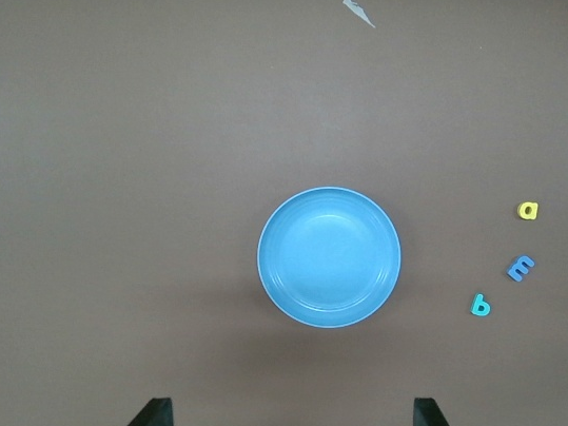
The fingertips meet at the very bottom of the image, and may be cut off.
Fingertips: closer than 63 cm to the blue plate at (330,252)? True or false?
true
